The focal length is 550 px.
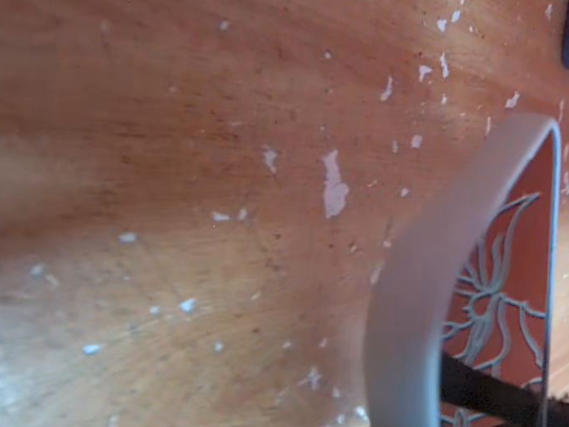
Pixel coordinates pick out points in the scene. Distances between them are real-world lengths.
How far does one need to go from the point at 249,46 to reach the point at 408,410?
0.10 m

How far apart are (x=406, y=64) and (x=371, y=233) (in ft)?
0.18

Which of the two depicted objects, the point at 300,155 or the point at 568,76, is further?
the point at 568,76

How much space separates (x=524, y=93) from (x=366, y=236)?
10.5cm

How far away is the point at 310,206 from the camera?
16.7 cm

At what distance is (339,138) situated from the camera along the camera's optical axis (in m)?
0.17

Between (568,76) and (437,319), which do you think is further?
(568,76)

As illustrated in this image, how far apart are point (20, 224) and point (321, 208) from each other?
72 mm

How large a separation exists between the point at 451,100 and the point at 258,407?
113 millimetres

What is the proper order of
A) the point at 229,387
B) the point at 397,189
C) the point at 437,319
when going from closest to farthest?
the point at 437,319, the point at 229,387, the point at 397,189

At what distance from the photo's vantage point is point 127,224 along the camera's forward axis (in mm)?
138

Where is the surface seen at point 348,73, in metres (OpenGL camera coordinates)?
(0.019, 0.038, -0.162)

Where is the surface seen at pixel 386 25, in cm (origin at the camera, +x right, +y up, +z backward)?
(3.0, 5.4, -16.6)

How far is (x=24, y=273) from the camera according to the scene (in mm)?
129

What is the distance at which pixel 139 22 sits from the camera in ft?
0.41

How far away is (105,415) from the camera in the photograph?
0.15 metres

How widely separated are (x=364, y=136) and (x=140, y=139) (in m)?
0.07

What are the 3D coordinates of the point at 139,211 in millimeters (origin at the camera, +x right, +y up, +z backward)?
(-28, 1, -138)

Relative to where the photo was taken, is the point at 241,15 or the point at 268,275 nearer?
the point at 241,15

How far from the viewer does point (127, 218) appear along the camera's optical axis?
137 millimetres

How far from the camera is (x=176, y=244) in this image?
5.75 inches

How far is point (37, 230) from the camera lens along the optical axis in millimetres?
128

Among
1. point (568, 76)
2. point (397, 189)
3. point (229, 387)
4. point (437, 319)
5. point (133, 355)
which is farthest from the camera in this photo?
point (568, 76)
